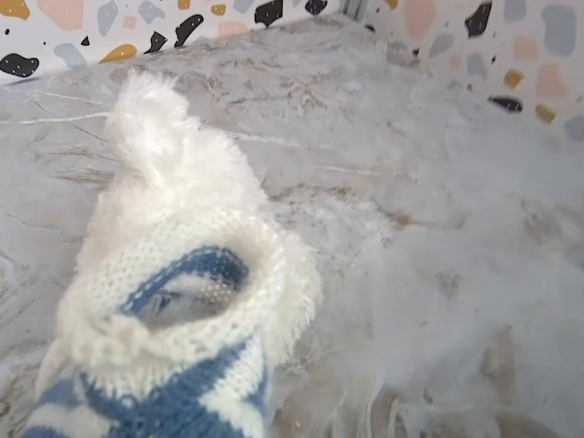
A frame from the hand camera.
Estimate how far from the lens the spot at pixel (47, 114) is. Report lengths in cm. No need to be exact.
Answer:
42 cm
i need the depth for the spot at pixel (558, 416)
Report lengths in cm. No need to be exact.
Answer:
33 cm
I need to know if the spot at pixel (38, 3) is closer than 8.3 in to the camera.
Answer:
no
